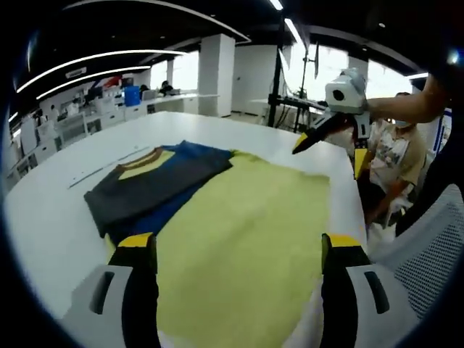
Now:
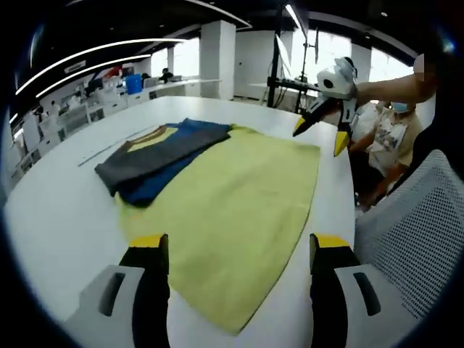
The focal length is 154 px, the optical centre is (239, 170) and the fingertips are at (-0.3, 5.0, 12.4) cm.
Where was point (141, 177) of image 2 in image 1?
[133, 217]
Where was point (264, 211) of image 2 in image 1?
[274, 259]
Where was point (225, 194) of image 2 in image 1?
[230, 243]
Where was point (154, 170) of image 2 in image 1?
[148, 209]
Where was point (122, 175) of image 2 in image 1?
[112, 213]
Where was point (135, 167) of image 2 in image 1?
[126, 203]
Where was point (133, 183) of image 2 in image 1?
[124, 224]
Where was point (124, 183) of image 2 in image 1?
[114, 224]
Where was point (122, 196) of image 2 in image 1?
[113, 239]
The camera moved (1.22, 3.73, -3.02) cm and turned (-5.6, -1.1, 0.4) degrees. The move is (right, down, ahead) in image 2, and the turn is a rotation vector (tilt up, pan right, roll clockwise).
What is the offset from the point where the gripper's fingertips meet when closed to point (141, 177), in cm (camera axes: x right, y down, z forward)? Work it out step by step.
Same point in image 1: (133, 217)
Lens distortion: too large to triangulate
Estimated depth ≈ 20.9 cm
Right of the camera ≈ -15.4 cm
Down from the camera ≈ 1.1 cm
From the fingertips = (right, down, depth) − fingertips = (-15.4, 1.1, 20.9) − (-0.3, 5.0, 12.4) = (-15.1, -3.9, 8.5) cm
Is that point where the fingertips would close? no
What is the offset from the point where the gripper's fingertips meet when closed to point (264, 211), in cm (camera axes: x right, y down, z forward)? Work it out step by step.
Same point in image 1: (274, 259)
Lens distortion: too large to triangulate
Estimated depth ≈ 18.6 cm
Right of the camera ≈ 3.2 cm
Down from the camera ≈ 5.1 cm
From the fingertips = (right, down, depth) − fingertips = (3.2, 5.1, 18.6) − (-0.3, 5.0, 12.4) = (3.5, 0.1, 6.2) cm
Is that point where the fingertips would close? no
